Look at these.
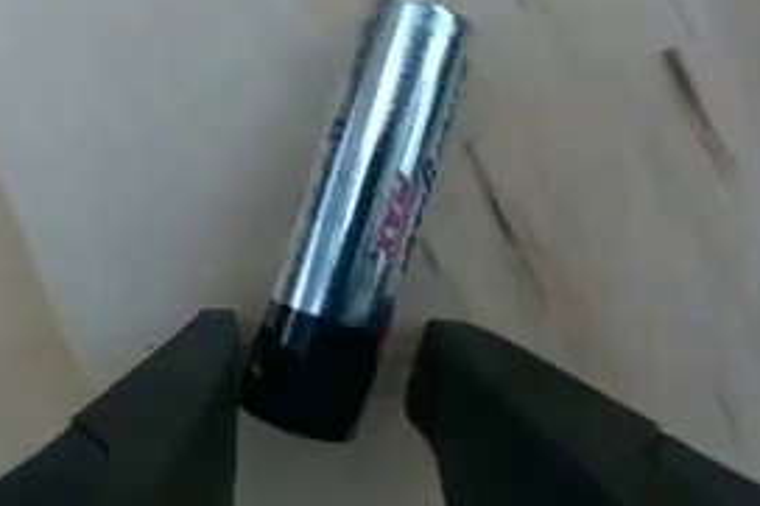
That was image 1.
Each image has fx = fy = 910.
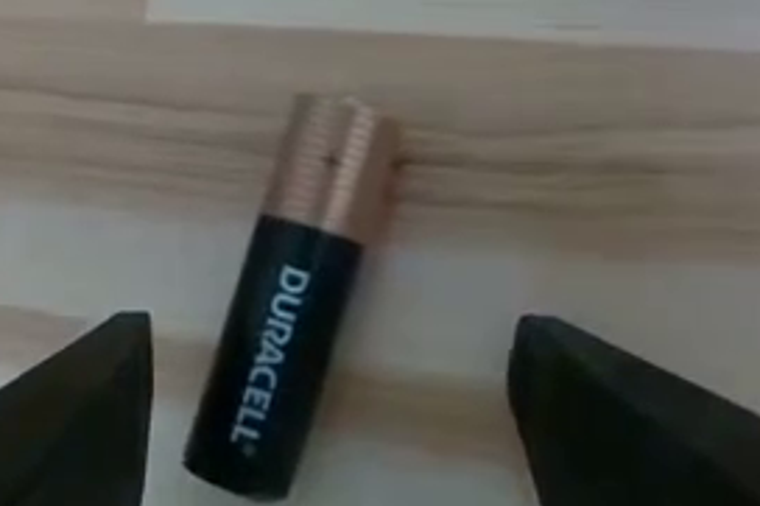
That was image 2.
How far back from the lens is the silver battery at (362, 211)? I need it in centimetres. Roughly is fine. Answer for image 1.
9cm
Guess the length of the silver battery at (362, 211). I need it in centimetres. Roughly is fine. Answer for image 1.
5cm
